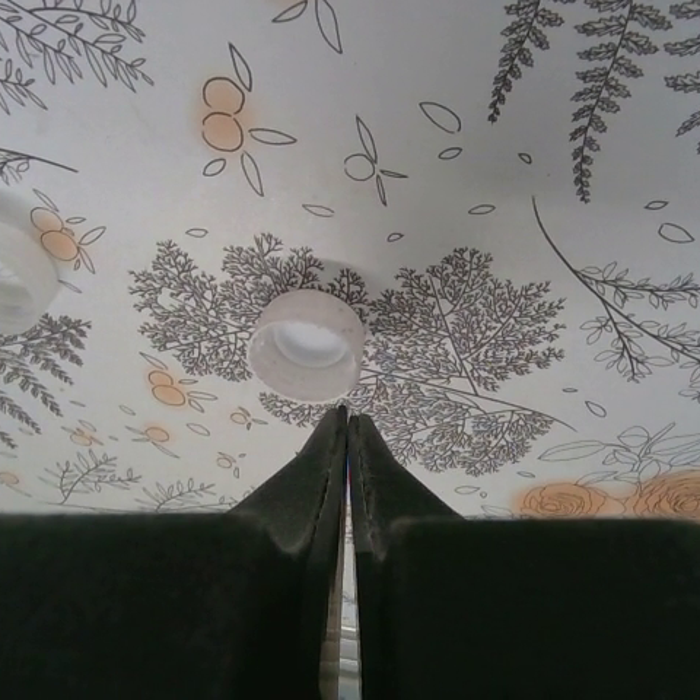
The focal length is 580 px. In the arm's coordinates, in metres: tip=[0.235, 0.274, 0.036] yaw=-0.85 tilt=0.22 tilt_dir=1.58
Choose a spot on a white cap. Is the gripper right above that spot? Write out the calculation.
White cap: at (308, 341)
Where the gripper would land: (357, 380)
Offset right in the image ≈ -0.015 m
Offset up in the image ≈ 0.007 m
Image right, in the arm's axes = (cos(yaw), sin(yaw)) = (cos(-0.85), sin(-0.85)) = (0.660, -0.751)
Image up, in the arm's axes = (-sin(yaw), cos(yaw)) = (0.751, 0.660)
Move = offset right * image right + offset up * image up = -0.015 * (0.660, -0.751) + 0.007 * (0.751, 0.660) = (-0.005, 0.016) m
New position = tip + move = (0.235, 0.274) + (-0.005, 0.016) = (0.230, 0.290) m
Length of the move = sqrt((-0.005)^2 + 0.016^2) = 0.017 m
Lined up (within 0.02 m)? 0.017 < 0.02, so yes
